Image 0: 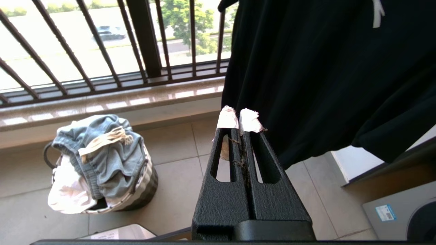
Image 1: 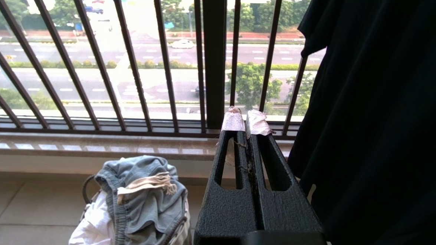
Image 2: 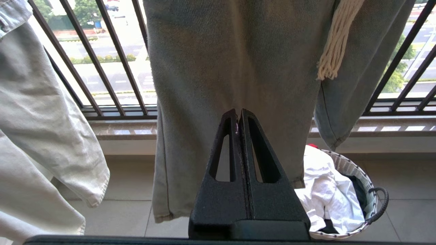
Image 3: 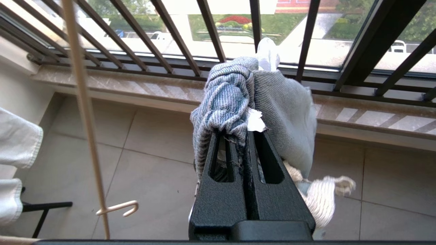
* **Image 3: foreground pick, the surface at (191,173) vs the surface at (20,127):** The surface at (20,127).
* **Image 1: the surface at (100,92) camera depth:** 122.8 cm.
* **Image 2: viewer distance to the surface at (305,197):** 75.6 cm.
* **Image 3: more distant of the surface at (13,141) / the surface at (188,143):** The surface at (188,143).
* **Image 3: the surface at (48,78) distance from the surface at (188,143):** 90.0 cm.
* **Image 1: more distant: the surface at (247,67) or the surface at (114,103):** The surface at (114,103).
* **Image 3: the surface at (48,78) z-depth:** 124.7 cm.
